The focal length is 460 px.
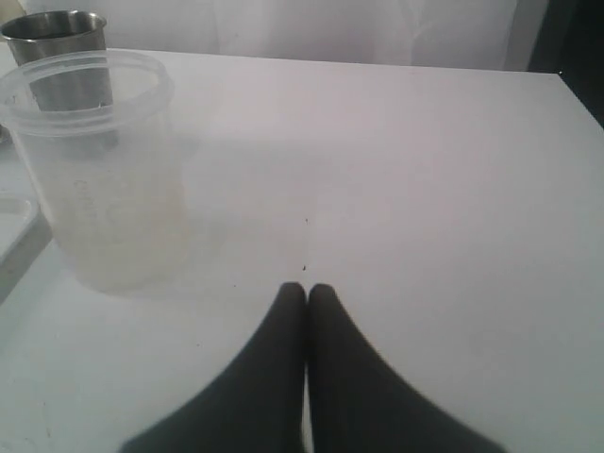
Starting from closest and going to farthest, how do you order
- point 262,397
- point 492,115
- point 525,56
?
1. point 262,397
2. point 492,115
3. point 525,56

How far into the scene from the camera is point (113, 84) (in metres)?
0.324

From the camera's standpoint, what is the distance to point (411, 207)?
0.411 meters

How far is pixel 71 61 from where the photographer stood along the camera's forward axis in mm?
311

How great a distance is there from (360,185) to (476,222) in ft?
0.350

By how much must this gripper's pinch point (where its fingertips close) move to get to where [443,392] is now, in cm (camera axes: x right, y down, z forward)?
(8.0, 7.2, 14.7)

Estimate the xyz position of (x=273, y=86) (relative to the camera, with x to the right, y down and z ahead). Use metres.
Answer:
(-0.037, -0.163, 0.630)

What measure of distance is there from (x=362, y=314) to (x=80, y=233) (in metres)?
0.186

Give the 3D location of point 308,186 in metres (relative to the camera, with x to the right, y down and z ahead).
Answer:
(0.007, -0.019, 0.434)

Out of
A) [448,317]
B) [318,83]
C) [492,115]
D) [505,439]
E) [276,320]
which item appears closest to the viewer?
[276,320]

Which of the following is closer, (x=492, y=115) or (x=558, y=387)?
(x=558, y=387)

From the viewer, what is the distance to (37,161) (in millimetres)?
247

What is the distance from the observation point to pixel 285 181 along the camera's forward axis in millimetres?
441

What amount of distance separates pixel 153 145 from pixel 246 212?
141 millimetres

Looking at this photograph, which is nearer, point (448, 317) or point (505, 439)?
point (505, 439)

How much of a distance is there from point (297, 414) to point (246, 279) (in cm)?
27.5

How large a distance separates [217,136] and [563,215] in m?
0.346

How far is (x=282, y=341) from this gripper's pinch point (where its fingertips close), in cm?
3.4

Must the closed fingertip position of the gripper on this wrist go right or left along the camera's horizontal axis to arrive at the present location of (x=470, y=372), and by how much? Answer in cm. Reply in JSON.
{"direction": "right", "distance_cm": 9.9}

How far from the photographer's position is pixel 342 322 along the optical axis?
0.314 feet

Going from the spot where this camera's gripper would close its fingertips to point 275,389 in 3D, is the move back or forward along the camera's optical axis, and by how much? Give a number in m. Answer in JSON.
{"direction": "back", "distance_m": 0.049}

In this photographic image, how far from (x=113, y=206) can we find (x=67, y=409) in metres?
0.113

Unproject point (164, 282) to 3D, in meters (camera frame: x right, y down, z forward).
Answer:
(-0.097, 0.054, 0.332)

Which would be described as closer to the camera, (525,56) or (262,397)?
(262,397)

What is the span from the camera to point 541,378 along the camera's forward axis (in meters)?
0.276

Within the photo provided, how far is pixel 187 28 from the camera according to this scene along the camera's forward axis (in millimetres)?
764

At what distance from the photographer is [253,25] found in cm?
74.1
